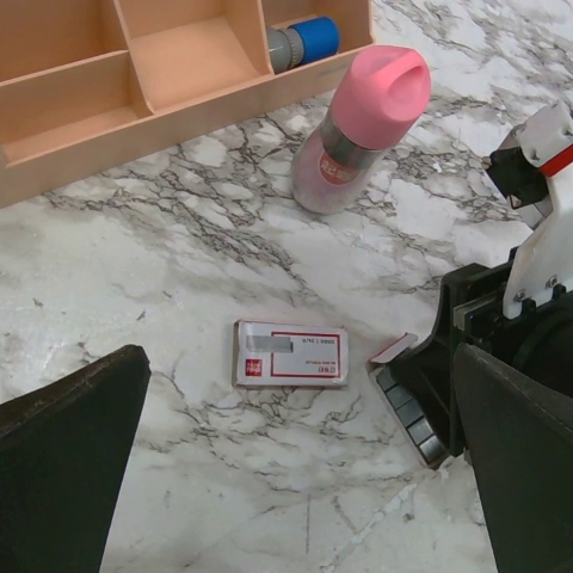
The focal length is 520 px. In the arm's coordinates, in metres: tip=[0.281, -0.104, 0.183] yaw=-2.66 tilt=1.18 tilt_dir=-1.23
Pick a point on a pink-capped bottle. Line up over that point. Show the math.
Pink-capped bottle: at (381, 96)
Where the gripper would land: (218, 403)
Offset right in the picture ≈ 0.049 m
Offset up in the picture ≈ 0.128 m
Picture right, in the arm's axes = (cos(yaw), sin(yaw)) = (cos(-2.66), sin(-2.66)) = (-0.886, -0.463)
Picture up, in the arm's axes = (-sin(yaw), cos(yaw)) = (0.463, -0.886)
Move = offset right × picture right + offset up × picture up = 0.049 × (-0.886, -0.463) + 0.128 × (0.463, -0.886) = (0.016, -0.136) m
Goal = tip + move = (0.281, -0.104) + (0.016, -0.136) = (0.297, -0.240) m
Distance to move = √(0.016² + (-0.136)²) = 0.137 m
Lined up already (within 0.02 m)? 0.137 ≥ 0.02, so no
